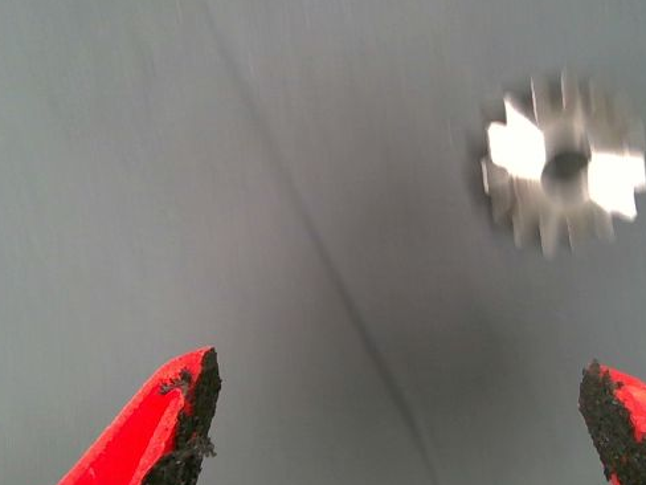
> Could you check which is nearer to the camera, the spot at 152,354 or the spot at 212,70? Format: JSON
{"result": "spot at 212,70"}
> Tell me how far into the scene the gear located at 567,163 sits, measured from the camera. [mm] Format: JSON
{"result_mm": 182}
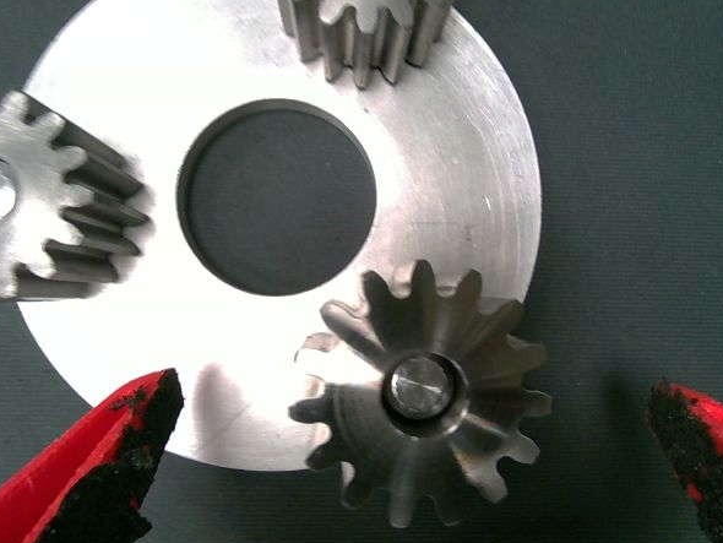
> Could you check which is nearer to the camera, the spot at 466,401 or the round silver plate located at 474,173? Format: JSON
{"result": "spot at 466,401"}
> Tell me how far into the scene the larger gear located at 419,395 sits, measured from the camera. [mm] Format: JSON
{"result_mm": 87}
